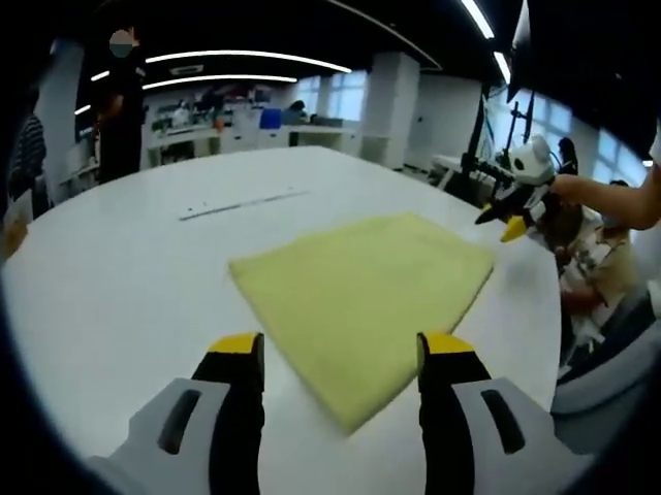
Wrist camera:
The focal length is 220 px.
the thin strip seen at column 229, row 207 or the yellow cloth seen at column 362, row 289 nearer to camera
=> The yellow cloth is closer.
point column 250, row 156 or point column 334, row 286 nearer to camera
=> Point column 334, row 286 is closer.
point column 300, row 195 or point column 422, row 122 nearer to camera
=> Point column 300, row 195 is closer.
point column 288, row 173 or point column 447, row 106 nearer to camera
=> Point column 288, row 173 is closer.
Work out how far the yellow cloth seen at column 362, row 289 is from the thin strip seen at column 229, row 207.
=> Best guess: 11.4in.
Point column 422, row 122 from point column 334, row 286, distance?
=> Somewhere around 203.6in.
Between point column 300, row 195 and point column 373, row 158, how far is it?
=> It's about 160.4in.
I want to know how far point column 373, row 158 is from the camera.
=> Roughly 162.7in from the viewpoint.
